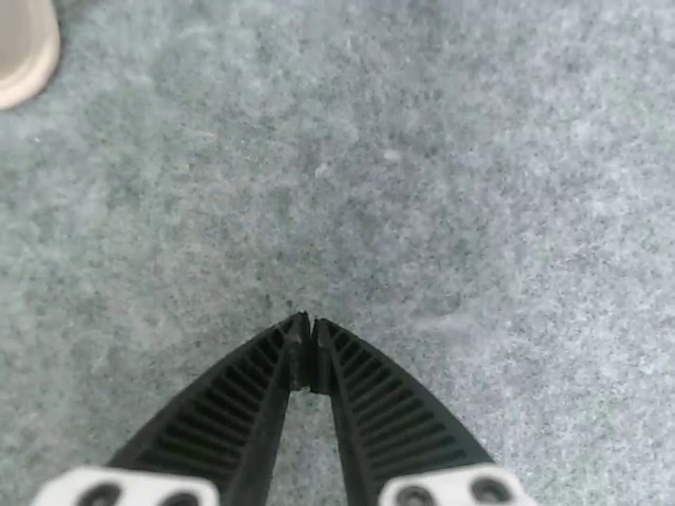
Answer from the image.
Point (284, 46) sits 12.9 centimeters from the camera.
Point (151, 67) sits 12.3 centimeters from the camera.
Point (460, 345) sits 14.3 centimeters from the camera.
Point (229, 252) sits 12.9 centimeters from the camera.
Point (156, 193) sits 12.4 centimeters from the camera.
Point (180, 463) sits 8.0 centimeters from the camera.
